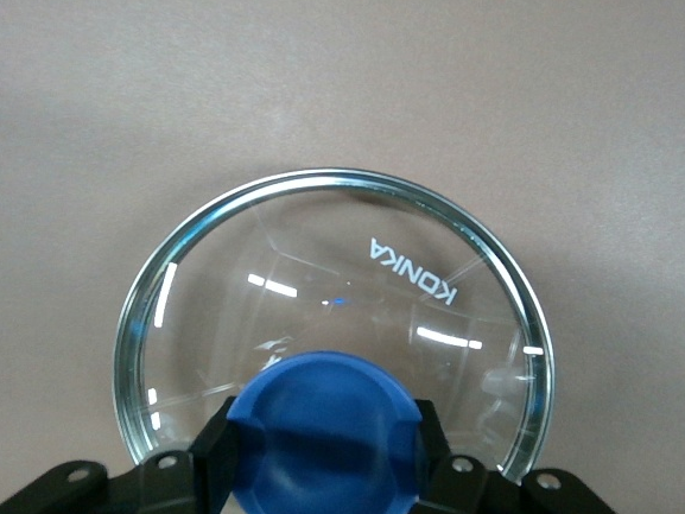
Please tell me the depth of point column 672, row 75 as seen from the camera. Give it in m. 0.196 m
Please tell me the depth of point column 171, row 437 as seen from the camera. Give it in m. 0.213 m
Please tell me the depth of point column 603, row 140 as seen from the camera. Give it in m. 0.201 m
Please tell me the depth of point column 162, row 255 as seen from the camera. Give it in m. 0.189 m
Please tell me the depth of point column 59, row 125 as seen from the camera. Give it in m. 0.208 m
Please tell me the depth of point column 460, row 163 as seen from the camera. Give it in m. 0.204 m
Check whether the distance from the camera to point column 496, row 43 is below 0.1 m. No
